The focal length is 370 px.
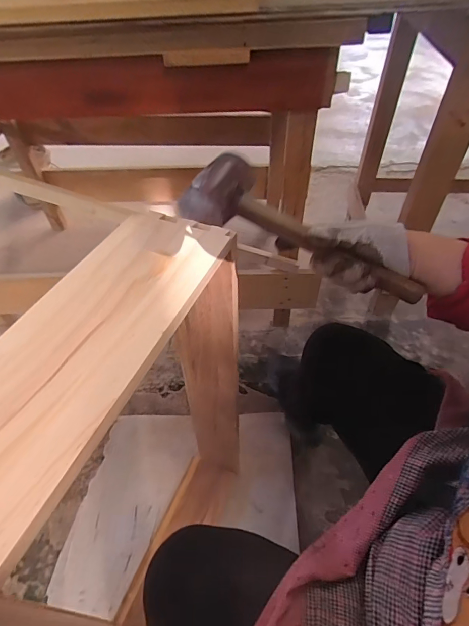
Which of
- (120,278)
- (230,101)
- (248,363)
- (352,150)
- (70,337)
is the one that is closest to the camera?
(70,337)

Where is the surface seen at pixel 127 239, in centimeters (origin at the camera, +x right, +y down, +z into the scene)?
(-10.7, -7.3, 37.5)

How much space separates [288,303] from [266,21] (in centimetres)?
67.2

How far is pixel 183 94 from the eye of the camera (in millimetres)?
683

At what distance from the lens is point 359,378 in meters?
0.596

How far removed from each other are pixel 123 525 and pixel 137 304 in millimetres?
717

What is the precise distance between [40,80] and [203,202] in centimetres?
51.8

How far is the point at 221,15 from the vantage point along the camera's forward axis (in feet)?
1.887

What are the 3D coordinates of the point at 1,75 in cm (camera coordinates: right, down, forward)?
(-43.8, -44.7, 70.5)

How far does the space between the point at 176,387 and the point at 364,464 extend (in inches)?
23.87

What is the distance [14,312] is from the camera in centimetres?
115.9

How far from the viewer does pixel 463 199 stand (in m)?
1.613

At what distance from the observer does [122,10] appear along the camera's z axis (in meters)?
0.581

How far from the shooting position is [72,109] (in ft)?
2.486

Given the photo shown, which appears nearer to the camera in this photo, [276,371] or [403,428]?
[403,428]

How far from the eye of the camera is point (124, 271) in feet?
1.118

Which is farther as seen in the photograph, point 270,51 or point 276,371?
point 276,371

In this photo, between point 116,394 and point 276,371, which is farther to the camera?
point 276,371

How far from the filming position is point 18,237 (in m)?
1.660

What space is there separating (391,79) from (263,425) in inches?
40.96

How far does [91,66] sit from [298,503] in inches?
38.15

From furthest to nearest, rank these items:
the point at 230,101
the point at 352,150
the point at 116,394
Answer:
the point at 352,150
the point at 230,101
the point at 116,394

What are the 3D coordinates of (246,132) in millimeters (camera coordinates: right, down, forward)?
(41, -617, 1281)
